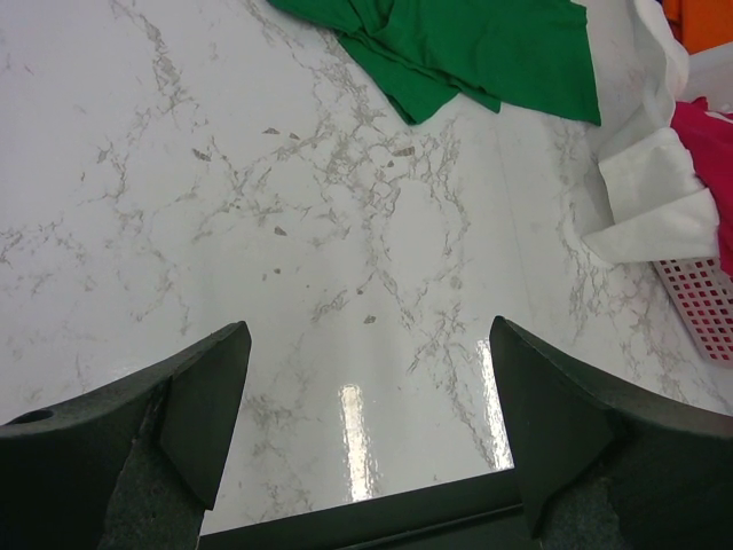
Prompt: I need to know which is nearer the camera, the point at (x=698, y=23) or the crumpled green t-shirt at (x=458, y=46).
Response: the crumpled green t-shirt at (x=458, y=46)

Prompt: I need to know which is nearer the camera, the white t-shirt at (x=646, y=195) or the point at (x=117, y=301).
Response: the point at (x=117, y=301)

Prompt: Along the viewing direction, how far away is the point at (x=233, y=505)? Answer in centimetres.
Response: 31.2 cm

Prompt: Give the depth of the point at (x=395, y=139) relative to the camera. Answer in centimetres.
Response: 43.3 cm

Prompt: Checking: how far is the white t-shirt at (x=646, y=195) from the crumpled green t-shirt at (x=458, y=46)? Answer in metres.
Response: 0.246 m

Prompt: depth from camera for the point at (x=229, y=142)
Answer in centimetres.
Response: 37.4 cm

